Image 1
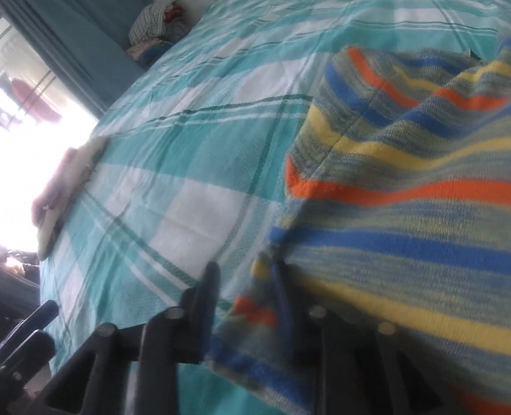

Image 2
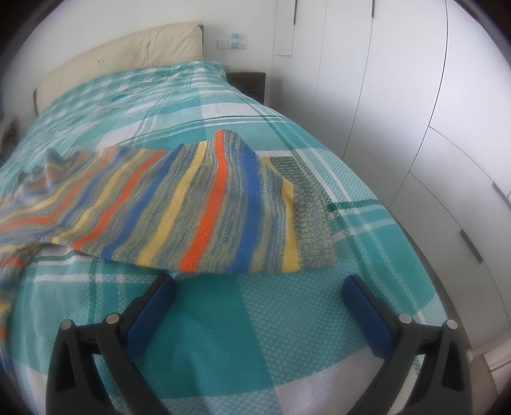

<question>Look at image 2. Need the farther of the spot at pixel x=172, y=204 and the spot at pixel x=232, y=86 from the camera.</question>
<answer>spot at pixel x=232, y=86</answer>
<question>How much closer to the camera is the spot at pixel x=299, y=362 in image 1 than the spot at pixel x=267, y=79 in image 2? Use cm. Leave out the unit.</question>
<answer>141.2</answer>
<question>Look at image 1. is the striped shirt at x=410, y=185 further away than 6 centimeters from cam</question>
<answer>Yes</answer>
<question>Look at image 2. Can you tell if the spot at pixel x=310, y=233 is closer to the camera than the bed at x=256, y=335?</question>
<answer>No</answer>
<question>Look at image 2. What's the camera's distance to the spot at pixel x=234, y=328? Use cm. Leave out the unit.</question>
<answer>7.5</answer>
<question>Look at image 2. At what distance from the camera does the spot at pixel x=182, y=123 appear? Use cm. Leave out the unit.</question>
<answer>21.3</answer>
